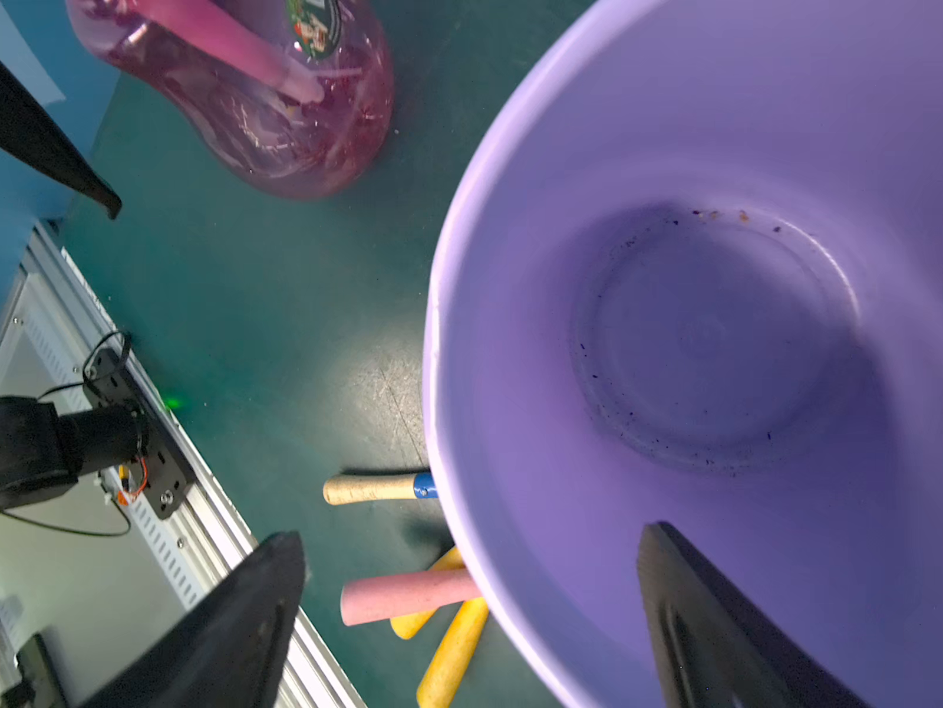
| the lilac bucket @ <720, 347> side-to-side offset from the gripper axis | 6.2 in right |
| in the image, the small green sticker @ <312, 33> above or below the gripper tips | above |
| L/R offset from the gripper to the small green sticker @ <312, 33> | 3.2 in left |
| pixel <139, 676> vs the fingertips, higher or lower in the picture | lower |
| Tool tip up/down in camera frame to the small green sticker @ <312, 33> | up |
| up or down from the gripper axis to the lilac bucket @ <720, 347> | down |
